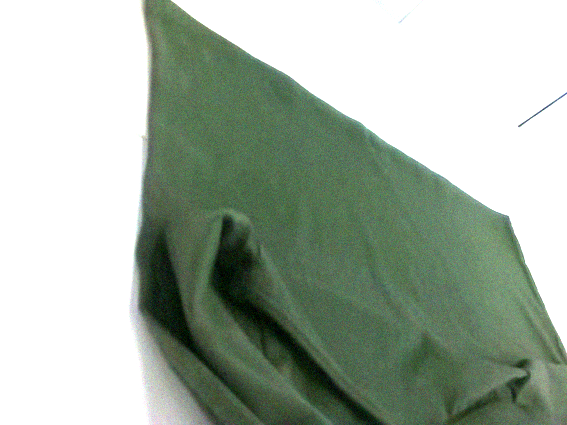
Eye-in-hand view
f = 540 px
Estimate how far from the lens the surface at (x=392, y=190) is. about 20.1 inches
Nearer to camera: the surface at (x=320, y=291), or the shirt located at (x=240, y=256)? the shirt located at (x=240, y=256)
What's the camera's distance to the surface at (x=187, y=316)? about 10.3 inches
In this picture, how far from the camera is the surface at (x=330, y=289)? about 14.1 inches
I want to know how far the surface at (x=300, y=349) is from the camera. about 12.1 inches
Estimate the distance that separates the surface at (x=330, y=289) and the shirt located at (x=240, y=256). about 3.2 inches
